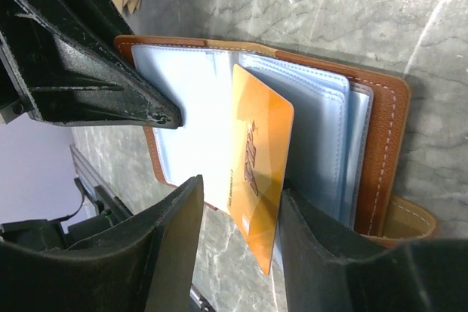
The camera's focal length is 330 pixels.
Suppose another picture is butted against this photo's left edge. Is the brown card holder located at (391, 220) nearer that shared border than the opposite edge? no
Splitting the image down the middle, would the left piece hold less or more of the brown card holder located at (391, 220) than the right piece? less
